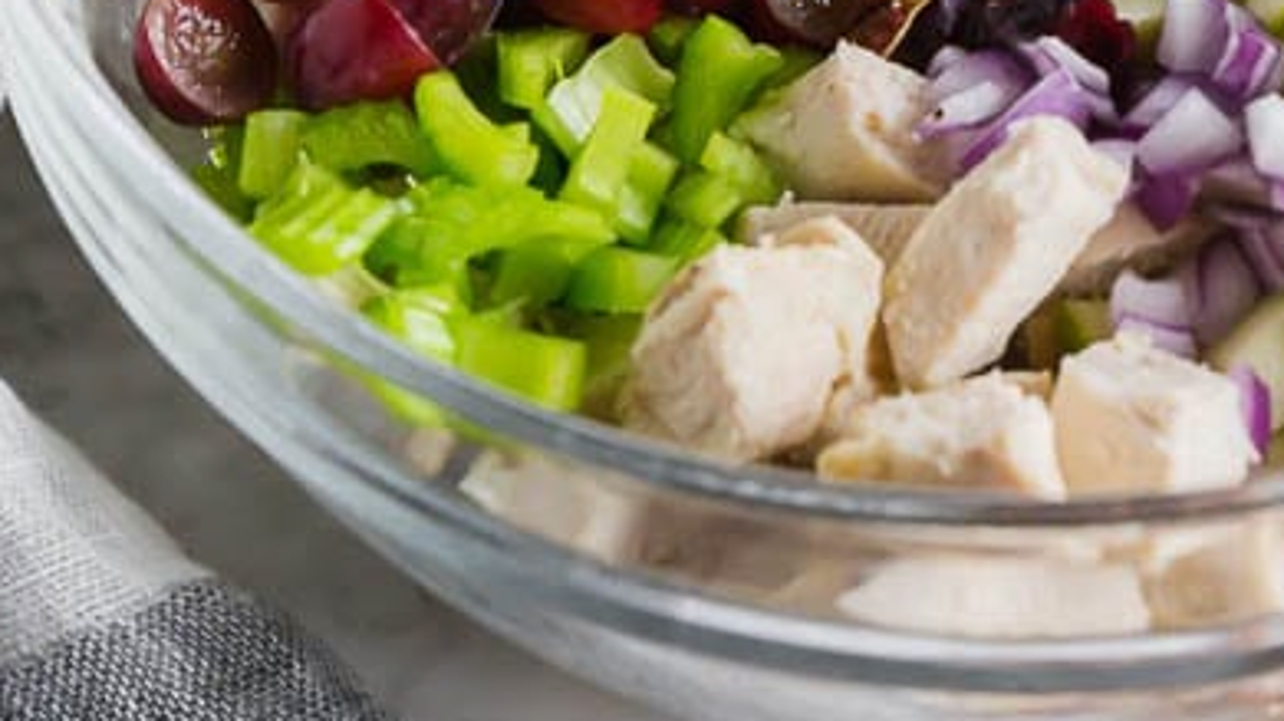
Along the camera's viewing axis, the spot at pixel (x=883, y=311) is 0.59m out.
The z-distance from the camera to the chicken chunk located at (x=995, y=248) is 0.59m.
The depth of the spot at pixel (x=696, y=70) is 0.63m.
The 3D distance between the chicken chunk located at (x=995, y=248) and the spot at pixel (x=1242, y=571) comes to 0.05m.
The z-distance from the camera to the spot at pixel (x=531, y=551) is 0.56m.
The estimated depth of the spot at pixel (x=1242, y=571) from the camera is 0.55m.
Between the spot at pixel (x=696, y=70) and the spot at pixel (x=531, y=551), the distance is 0.08m.
